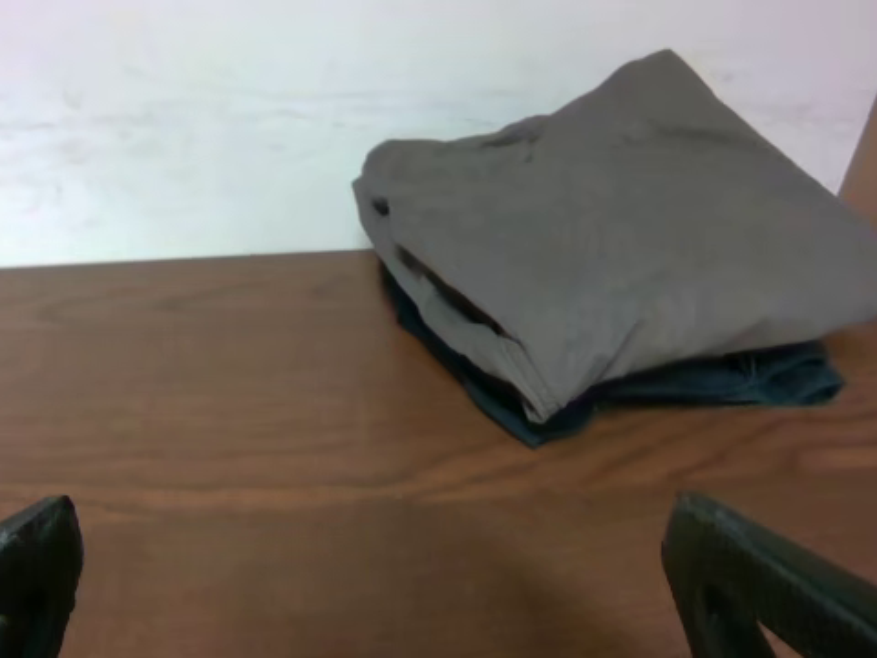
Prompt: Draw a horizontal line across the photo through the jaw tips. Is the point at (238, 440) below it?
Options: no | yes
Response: no

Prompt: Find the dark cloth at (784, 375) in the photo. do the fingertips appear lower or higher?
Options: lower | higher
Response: lower

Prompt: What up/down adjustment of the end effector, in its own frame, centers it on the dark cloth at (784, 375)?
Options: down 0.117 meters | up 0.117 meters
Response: down 0.117 meters

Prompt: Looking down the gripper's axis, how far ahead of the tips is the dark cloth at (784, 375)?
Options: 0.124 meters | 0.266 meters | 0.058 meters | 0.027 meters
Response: 0.266 meters

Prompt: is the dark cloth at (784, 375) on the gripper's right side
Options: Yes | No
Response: Yes

